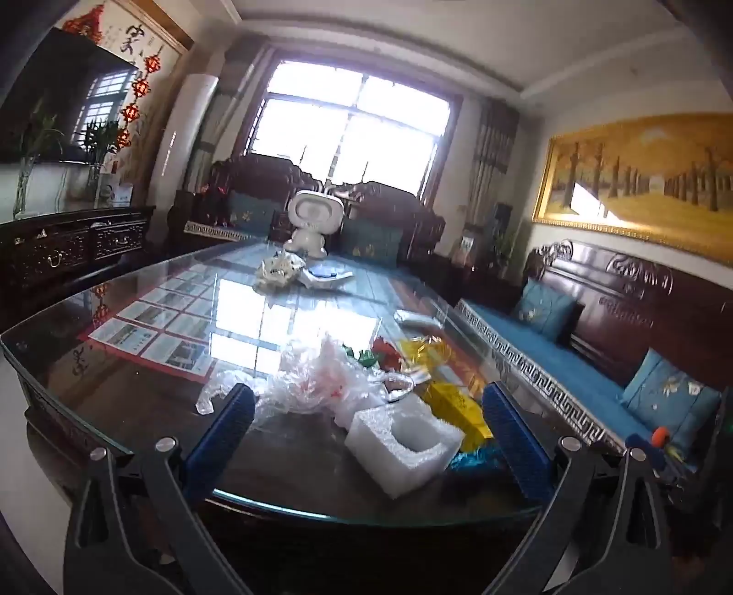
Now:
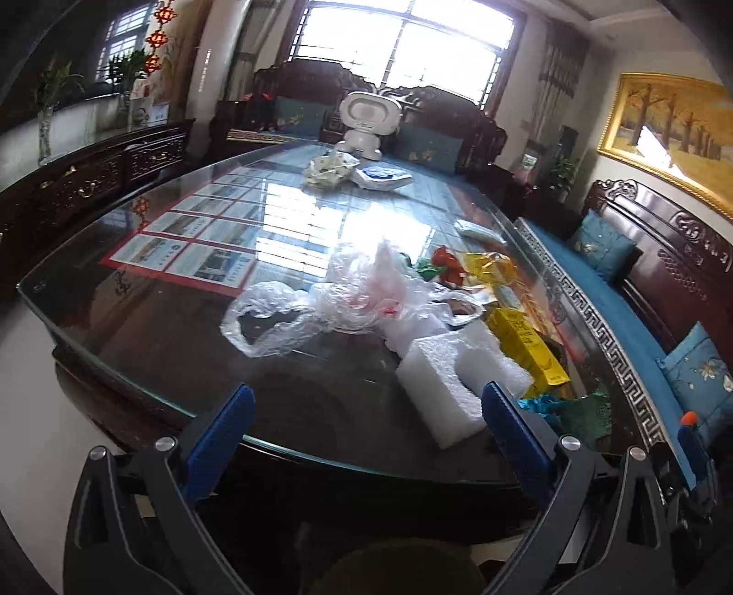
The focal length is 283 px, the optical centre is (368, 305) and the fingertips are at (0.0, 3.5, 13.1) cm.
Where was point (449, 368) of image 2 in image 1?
[386, 432]
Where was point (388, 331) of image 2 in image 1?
[336, 410]
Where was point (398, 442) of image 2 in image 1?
[356, 501]
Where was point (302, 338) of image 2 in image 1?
[263, 418]
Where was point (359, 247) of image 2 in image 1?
[306, 343]
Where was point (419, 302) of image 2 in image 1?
[360, 384]
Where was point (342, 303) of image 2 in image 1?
[295, 388]
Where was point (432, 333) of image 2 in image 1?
[371, 407]
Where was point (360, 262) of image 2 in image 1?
[308, 355]
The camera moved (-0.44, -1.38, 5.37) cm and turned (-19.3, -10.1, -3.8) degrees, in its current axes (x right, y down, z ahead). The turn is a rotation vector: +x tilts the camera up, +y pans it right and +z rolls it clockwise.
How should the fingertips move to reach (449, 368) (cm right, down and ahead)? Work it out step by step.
In image 1: (386, 432)
Lens distortion: too large to triangulate
Estimated depth ≈ 20.3 cm
Right of the camera ≈ 6.1 cm
Down from the camera ≈ 4.7 cm
From the fingertips = (right, down, depth) - fingertips = (6.1, 4.7, 20.3) - (0.0, 3.5, 13.1) = (6.1, 1.2, 7.2) cm
Between the fingers? no
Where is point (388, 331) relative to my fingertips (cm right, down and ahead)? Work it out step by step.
In image 1: (336, 410)
Lens distortion: too large to triangulate
Estimated depth ≈ 27.7 cm
Right of the camera = (x - centre x) * depth / focal length = (388 - 368) * 27.7 / 283 = 2.0 cm
Down from the camera = (y - centre y) * depth / focal length = (331 - 305) * 27.7 / 283 = 2.5 cm
From the fingertips = (right, down, depth) - fingertips = (2.0, 2.5, 27.7) - (0.0, 3.5, 13.1) = (2.0, -1.0, 14.6) cm
Between the fingers? no
